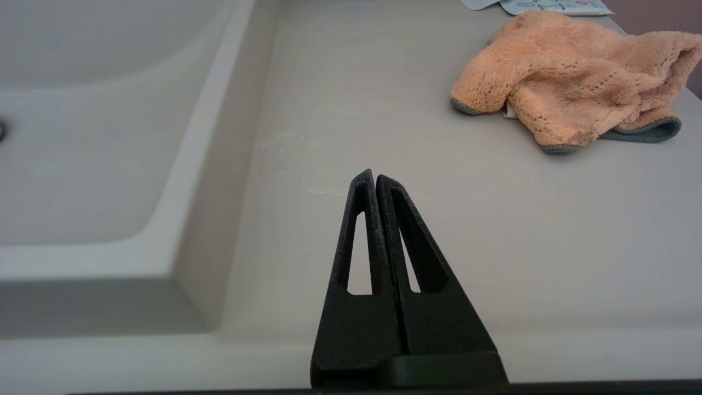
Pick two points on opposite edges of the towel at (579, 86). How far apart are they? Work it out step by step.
Physical span ≈ 15.2 cm
Opposite edges: (464, 69), (672, 101)
Span in the image = √((672 − 464)² + (101 − 69)²) = 210 px
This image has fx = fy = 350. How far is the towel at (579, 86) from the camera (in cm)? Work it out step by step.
Depth = focal length × physical span ÷ span in the image = 350 × 15.2 ÷ 210 = 25.3 cm
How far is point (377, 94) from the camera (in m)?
0.289
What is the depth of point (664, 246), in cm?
20.9
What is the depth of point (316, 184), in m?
0.232
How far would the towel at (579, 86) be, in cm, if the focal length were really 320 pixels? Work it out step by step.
Depth = focal length × physical span ÷ span in the image = 320 × 15.2 ÷ 210 = 23.2 cm
